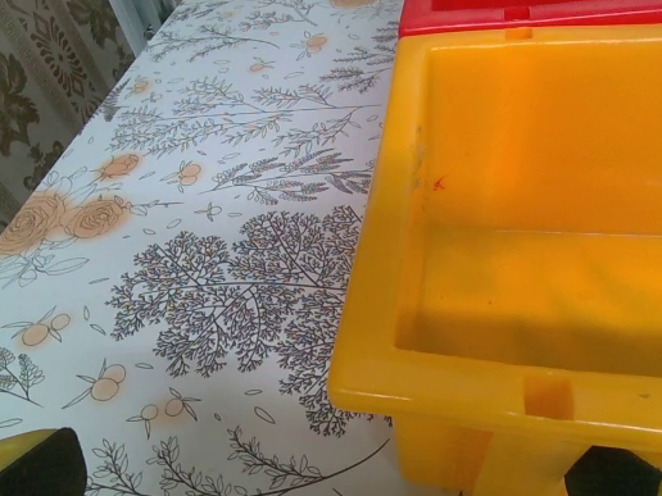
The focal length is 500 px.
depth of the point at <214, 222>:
9.0 in
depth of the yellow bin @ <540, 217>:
7.5 in
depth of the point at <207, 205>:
9.4 in
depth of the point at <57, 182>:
10.7 in
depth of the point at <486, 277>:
7.3 in
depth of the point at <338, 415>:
6.3 in
